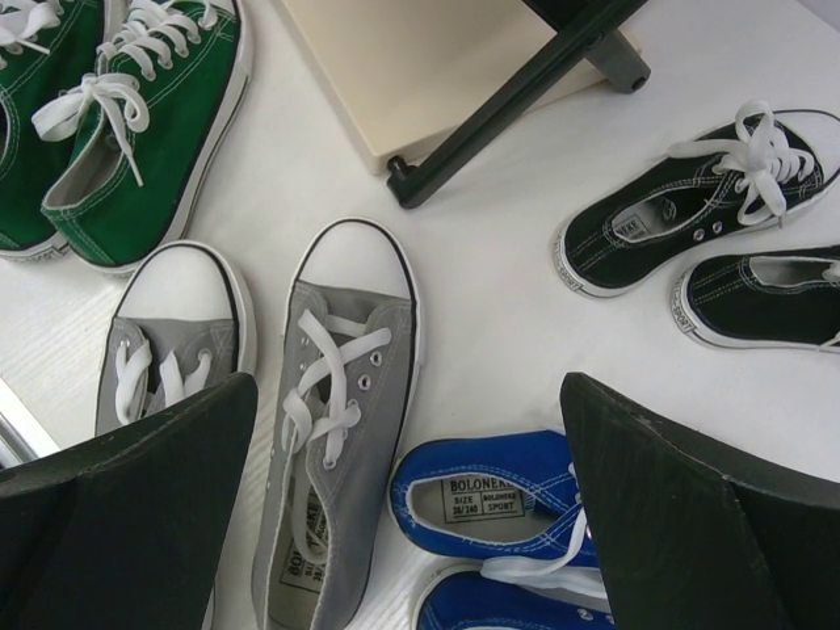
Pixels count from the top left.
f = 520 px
From the camera's view, to catch the green shoe at pixel (133, 138) before it topples sideways into the white toe cap at pixel (355, 255), put the support on its left or right side?
Right.
If a person described the white toe cap at pixel (355, 255) as being to the left of the green shoe at pixel (133, 138) here, did they make an error?
Yes.
If rows were numbered upward starting from the bottom edge, which of the white toe cap at pixel (355, 255) or the green shoe at pixel (133, 138) would be in a lower-numbered row?
The white toe cap.
